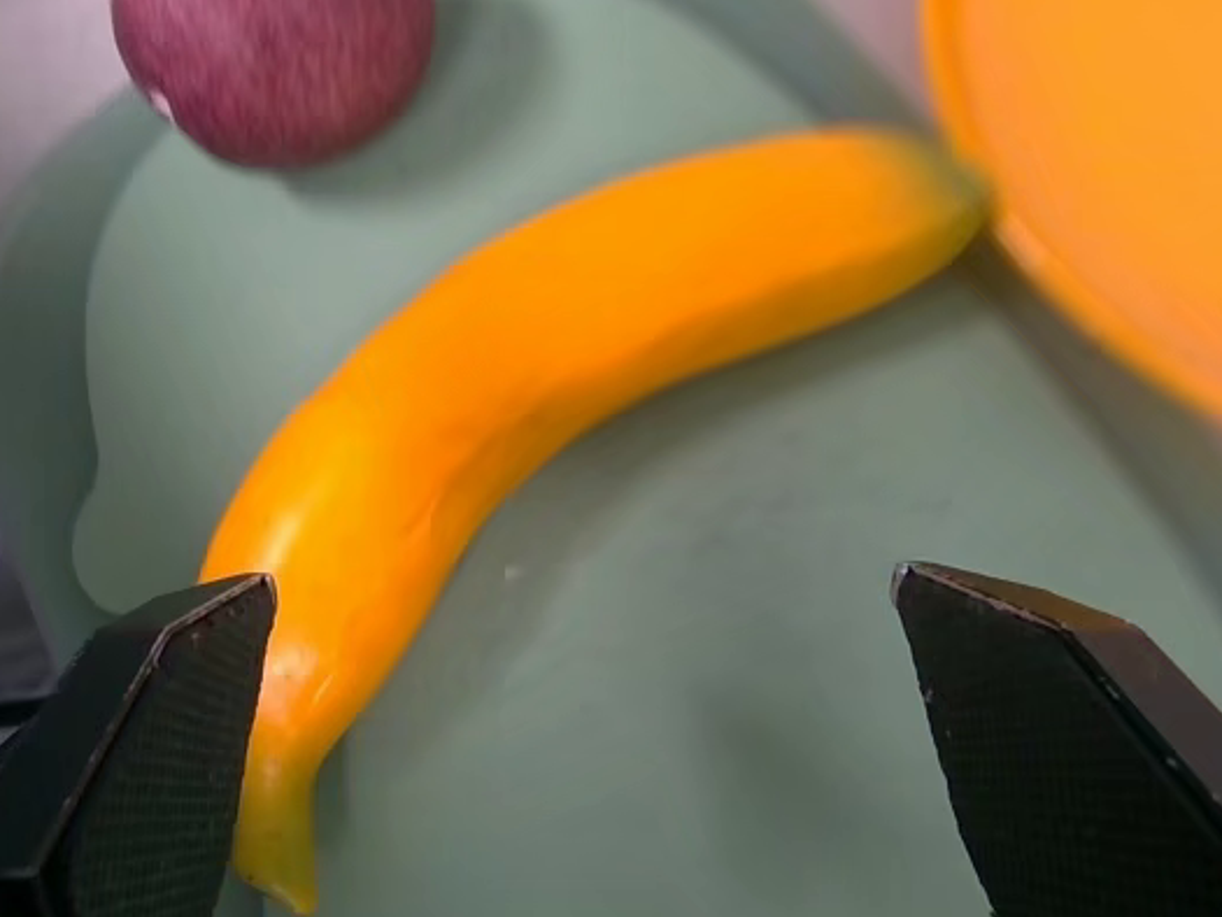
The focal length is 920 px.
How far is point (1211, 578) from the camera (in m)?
0.16
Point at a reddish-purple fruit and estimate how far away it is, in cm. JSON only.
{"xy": [280, 66], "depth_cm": 17.6}
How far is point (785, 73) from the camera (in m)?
0.20
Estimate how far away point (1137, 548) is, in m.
0.17
